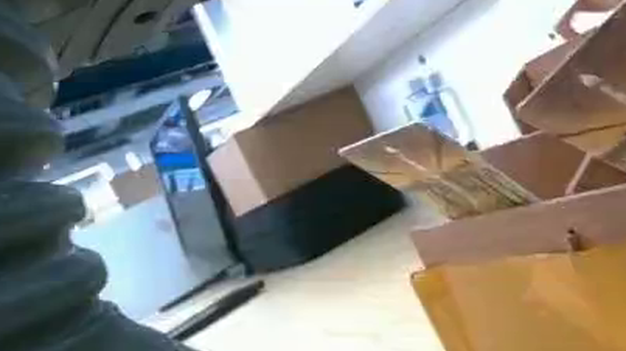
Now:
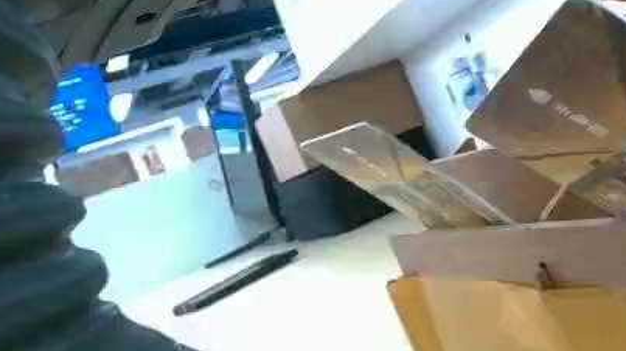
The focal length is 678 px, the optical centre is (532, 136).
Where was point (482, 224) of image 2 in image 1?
[510, 206]
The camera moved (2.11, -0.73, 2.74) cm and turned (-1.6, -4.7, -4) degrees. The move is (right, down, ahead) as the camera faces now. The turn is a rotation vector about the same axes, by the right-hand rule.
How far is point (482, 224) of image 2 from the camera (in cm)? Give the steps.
Match in image 1: (510, 206)
Lens distortion: small
With the camera's turn undone = (510, 206) rotated by (1.6, 4.7, 4) degrees = (561, 187)
Shift in x = 561 - 482 = 79 px
Pixels from centre = 561 - 532 = 29 px
Depth = (focal length × move right - pixels from centre × move ahead) / shift = (678 × 2.11 - 29 × 2.74) / 79 = (1430.58 - 79.46) / 79 = 1351.12 / 79 = 17.1 cm
